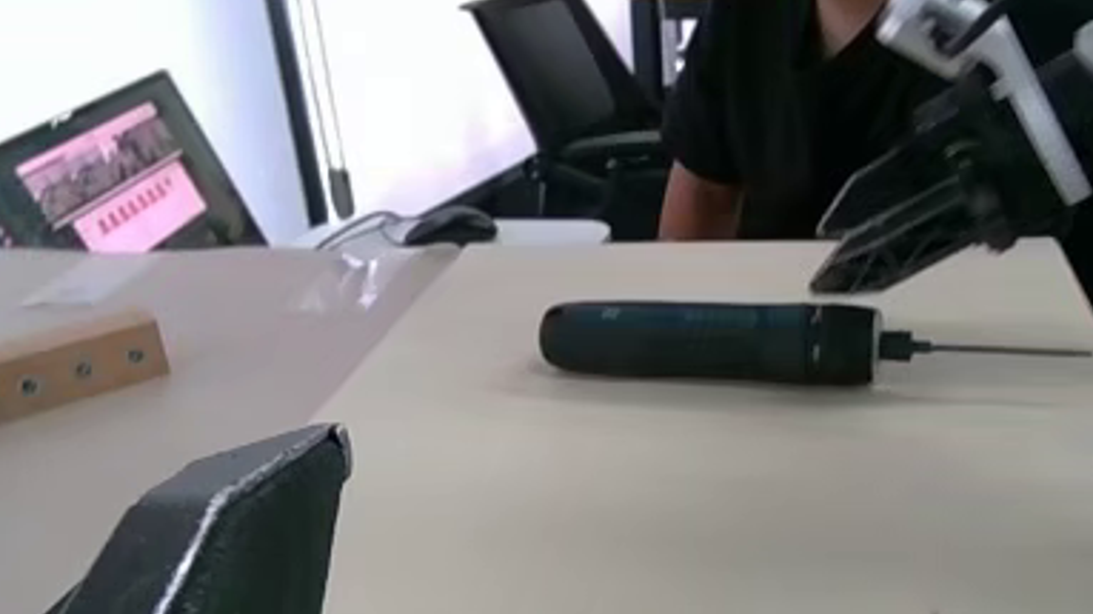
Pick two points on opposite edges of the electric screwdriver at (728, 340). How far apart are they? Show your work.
Real size ≈ 26.4 cm
Opposite edges: (540, 332), (1067, 356)
Size in the image = √((1067 - 540)² + (356 - 332)²) = 528 px
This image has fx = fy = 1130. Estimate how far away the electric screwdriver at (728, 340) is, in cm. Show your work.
Distance from the camera = focal length × real size / size in the image = 1130 × 26.4 / 528 = 56.5 cm
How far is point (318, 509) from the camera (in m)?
0.09
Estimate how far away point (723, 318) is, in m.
0.56
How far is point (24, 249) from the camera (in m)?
0.86
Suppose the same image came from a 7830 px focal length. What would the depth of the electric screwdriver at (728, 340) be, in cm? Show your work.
Distance from the camera = focal length × real size / size in the image = 7830 × 26.4 / 528 = 391.5 cm
